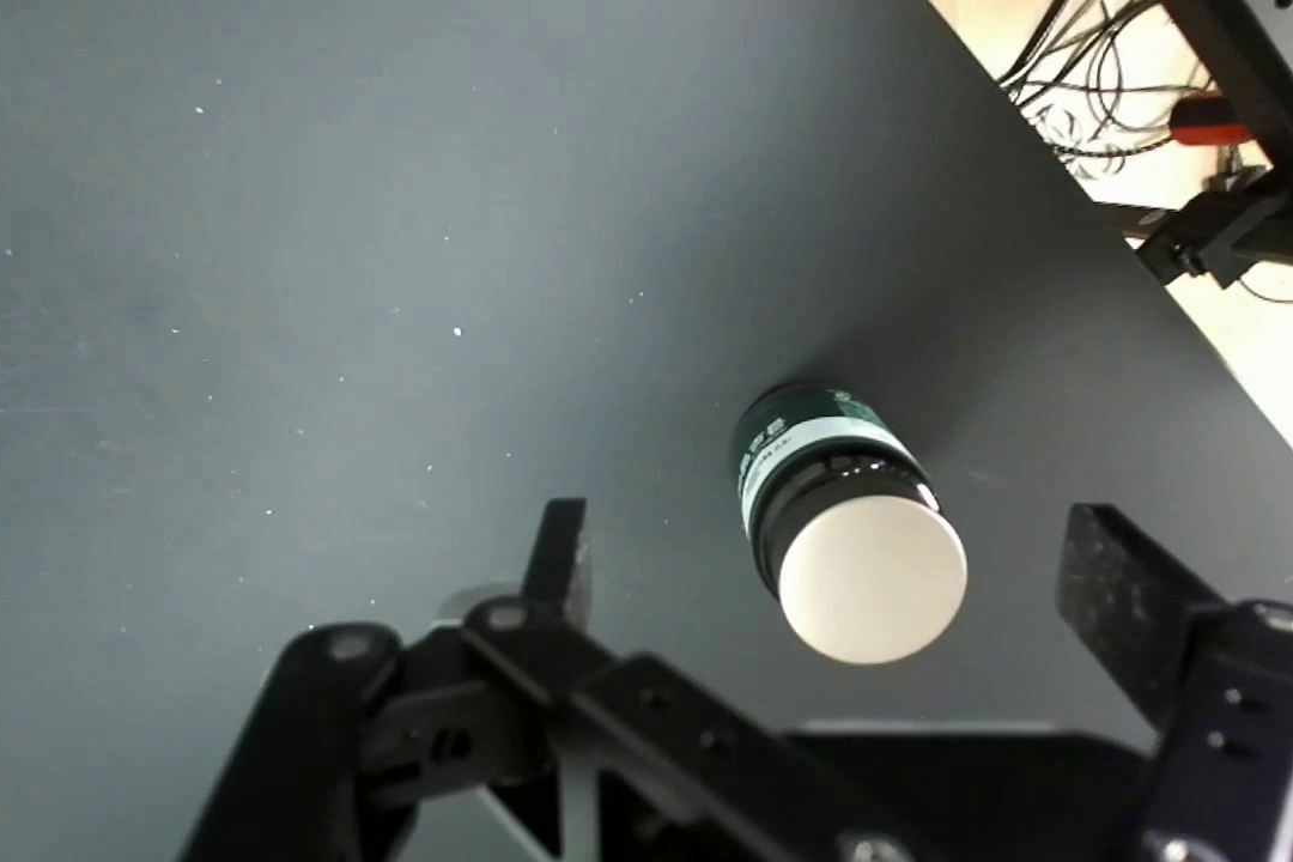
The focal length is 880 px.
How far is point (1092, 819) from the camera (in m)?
0.084
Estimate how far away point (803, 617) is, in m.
0.266
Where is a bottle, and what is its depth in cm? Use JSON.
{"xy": [837, 468], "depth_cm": 27.5}
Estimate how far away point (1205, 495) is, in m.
0.380
